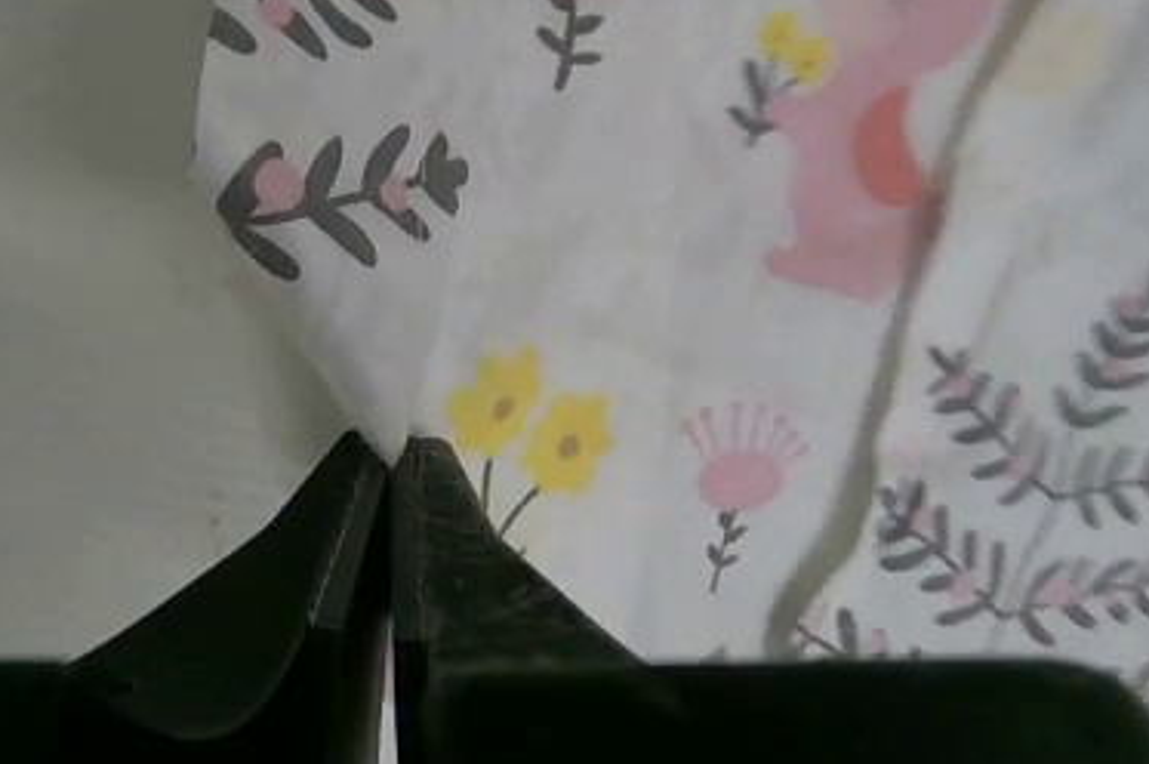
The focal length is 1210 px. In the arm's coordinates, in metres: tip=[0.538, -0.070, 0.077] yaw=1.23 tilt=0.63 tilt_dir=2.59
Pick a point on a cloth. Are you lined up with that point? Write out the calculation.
Cloth: at (808, 75)
Going straight down, the gripper lands at: (371, 396)
Error right in the picture ≈ 0.068 m
Error up in the picture ≈ 0.042 m
Picture right, in the arm's axes = (cos(yaw), sin(yaw)) = (cos(1.23), sin(1.23)) = (0.334, 0.942)
Picture up, in the arm's axes = (-sin(yaw), cos(yaw)) = (-0.942, 0.334)
Move = error right · picture right + error up · picture up = 0.068 · (0.334, 0.942) + 0.042 · (-0.942, 0.334) = (-0.017, 0.078) m
Goal = tip + move = (0.538, -0.070) + (-0.017, 0.078) = (0.521, 0.008) m
Distance to move = √((-0.017)² + 0.078²) = 0.080 m
Lined up (within 0.02 m)? 0.080 ≥ 0.02, so no
